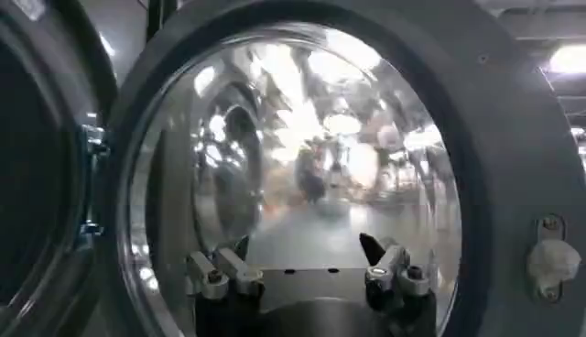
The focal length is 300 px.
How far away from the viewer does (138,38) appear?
491mm

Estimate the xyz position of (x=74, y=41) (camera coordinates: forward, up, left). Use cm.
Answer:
(36.5, 15.9, 26.7)

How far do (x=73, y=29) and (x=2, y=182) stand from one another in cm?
19.2

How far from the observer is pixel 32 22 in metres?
0.323

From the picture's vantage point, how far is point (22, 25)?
0.316m

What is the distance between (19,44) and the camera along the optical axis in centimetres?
31.9

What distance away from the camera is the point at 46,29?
336mm

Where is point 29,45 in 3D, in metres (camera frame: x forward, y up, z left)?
(0.327, 0.138, 0.287)

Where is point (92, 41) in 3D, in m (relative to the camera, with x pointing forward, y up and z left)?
(0.380, 0.166, 0.256)

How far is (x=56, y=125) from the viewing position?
14.43 inches

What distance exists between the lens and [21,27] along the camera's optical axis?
0.316m

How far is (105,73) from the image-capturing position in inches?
15.94

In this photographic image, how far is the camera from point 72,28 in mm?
358
